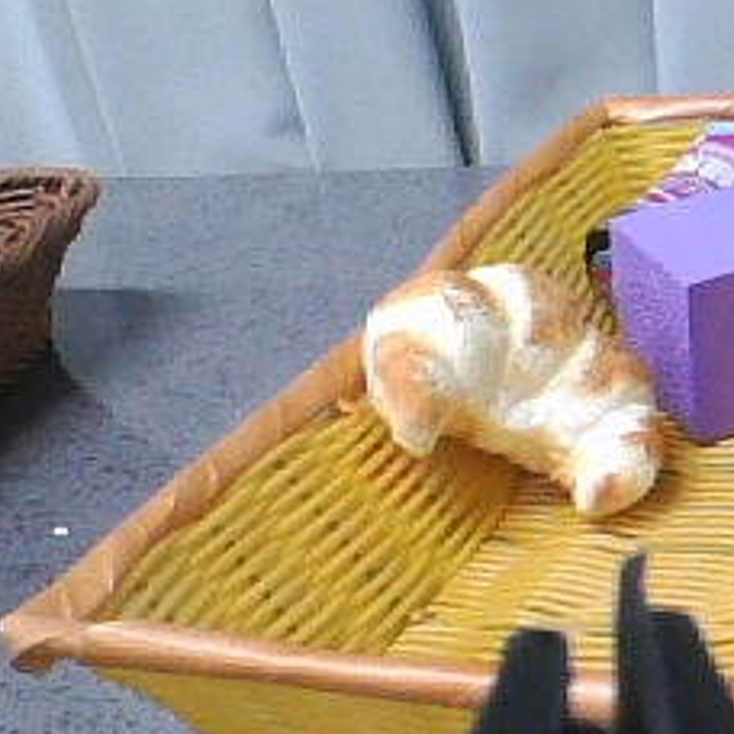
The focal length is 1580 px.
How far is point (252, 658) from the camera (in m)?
0.320
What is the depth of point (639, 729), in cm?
9.5
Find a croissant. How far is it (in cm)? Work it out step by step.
Position in the image: (490, 355)
Edge pixels: (369, 324), (660, 428)
Size in the image = √((660 - 369)² + (428 - 324)²) = 309 px
True size ≈ 9.3 cm
Depth = focal length · true size / size in the image = 1580 · 9.3 / 309 = 47.6 cm
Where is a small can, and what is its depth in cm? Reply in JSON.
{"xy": [732, 152], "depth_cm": 58.3}
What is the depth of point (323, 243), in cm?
74.4
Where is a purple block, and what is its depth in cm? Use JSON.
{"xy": [732, 281], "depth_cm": 49.1}
